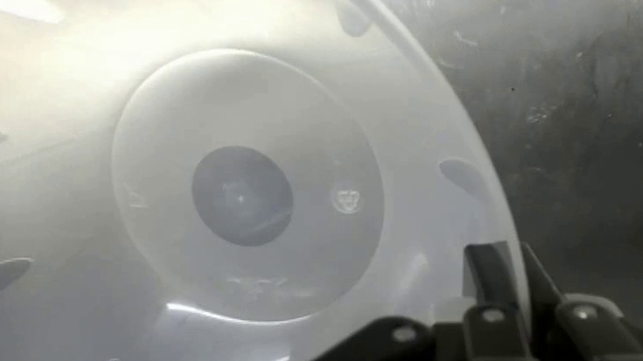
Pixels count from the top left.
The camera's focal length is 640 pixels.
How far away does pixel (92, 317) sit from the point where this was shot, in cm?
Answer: Roughly 23.4 cm from the viewpoint.
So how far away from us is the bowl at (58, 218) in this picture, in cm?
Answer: It's roughly 23.3 cm from the lens.
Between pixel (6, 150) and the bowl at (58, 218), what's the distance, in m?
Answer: They're about 0.028 m apart.
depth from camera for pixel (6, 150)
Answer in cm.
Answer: Pixel (6, 150) sits about 22.1 cm away.
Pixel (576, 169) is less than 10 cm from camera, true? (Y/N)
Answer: N.
